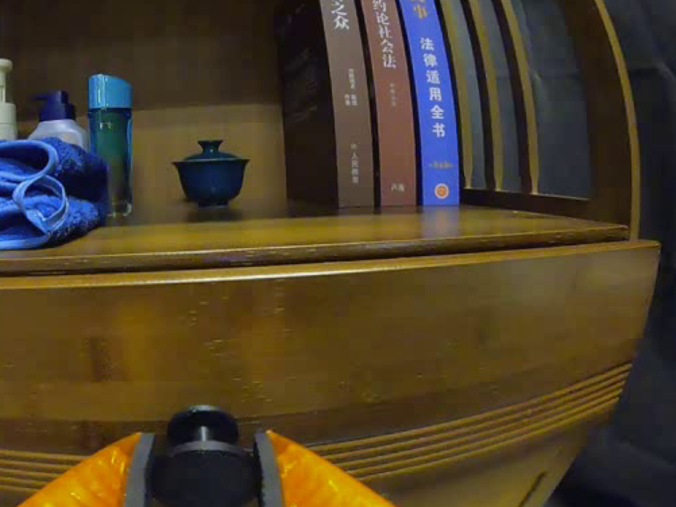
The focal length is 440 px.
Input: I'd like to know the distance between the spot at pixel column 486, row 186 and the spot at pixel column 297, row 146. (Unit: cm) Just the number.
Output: 20.4
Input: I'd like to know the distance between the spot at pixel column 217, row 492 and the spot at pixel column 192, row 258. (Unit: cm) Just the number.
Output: 9.8
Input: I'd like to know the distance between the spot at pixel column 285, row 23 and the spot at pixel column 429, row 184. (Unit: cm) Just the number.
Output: 25.8
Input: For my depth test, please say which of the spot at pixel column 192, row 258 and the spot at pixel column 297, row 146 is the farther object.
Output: spot at pixel column 297, row 146
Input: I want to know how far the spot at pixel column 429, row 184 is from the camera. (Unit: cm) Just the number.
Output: 39.0
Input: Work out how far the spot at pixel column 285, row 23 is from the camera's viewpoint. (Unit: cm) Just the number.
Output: 43.0
